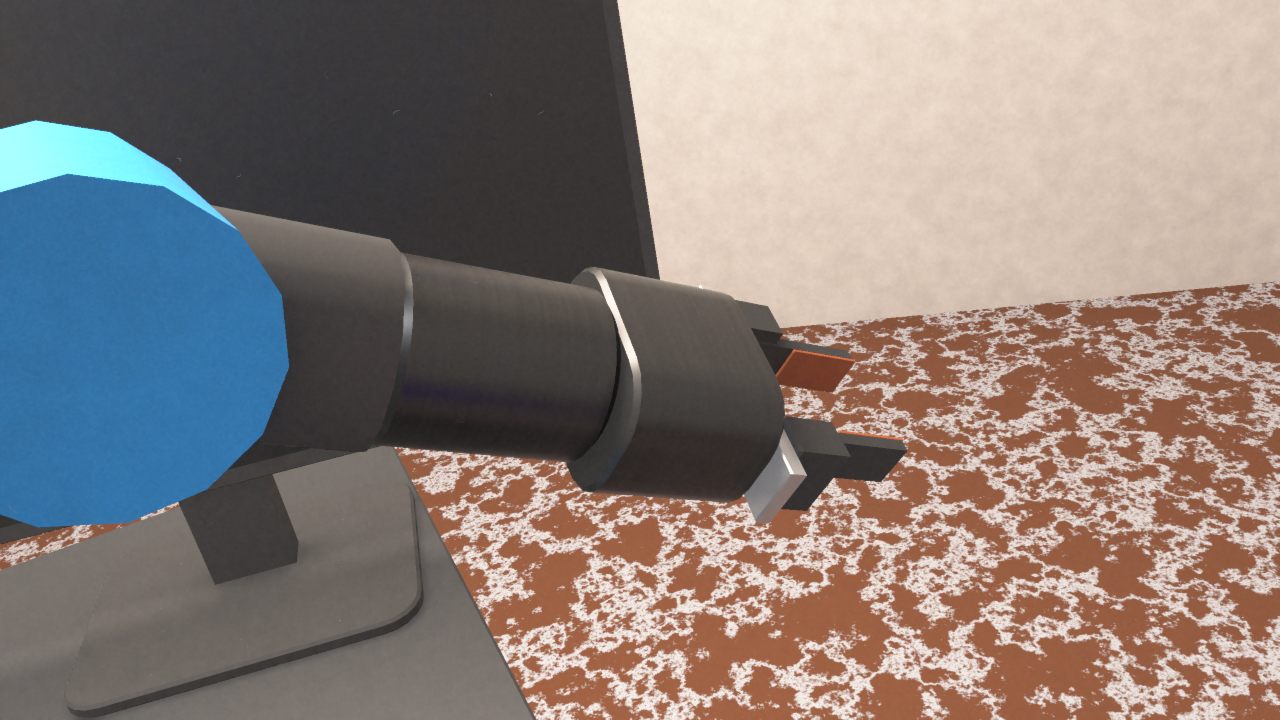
Judge whether pixel [626, 603] lies more than 3m away from the camera. Write 1 for yes and 0 for no. -> 0
What depth would a depth sensor at the camera report for pixel [669, 504]? Tell me briefly. -> About 2.10m.
What is the depth value of pixel [1016, 605]? Tell me briefly. -> Maybe 1.69m.
Give the depth of pixel [679, 675] relative to the camera. Tell me briefly. -> 1.67m.
From pixel [1016, 605], how far is pixel [1026, 393]? Answer in a sentence. -> The distance is about 0.71m.
How much distance separates the camera from pixel [1026, 393]? Tell me briefly. -> Somewhere near 2.27m.
